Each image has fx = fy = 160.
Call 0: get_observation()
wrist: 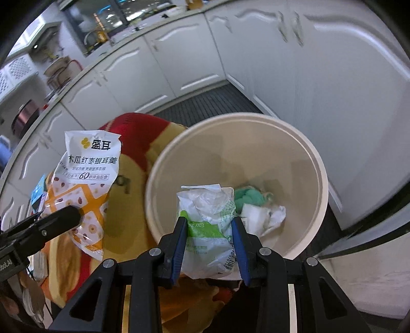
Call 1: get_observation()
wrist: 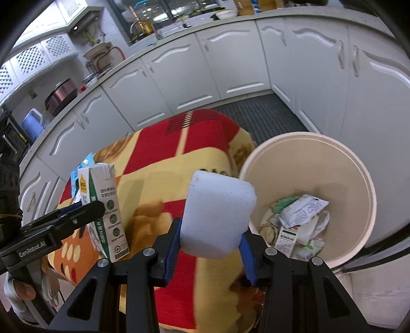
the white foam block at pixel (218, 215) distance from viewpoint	9.0 cm
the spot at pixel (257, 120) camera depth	103.7 cm
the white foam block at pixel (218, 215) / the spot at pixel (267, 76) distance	142.1 cm
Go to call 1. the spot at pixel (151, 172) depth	25.6 cm
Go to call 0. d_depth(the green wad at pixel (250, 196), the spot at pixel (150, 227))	21.0 cm
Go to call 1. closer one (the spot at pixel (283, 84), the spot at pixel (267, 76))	the spot at pixel (283, 84)
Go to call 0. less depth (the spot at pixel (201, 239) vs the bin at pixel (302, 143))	the spot at pixel (201, 239)
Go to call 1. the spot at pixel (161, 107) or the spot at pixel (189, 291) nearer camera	the spot at pixel (189, 291)
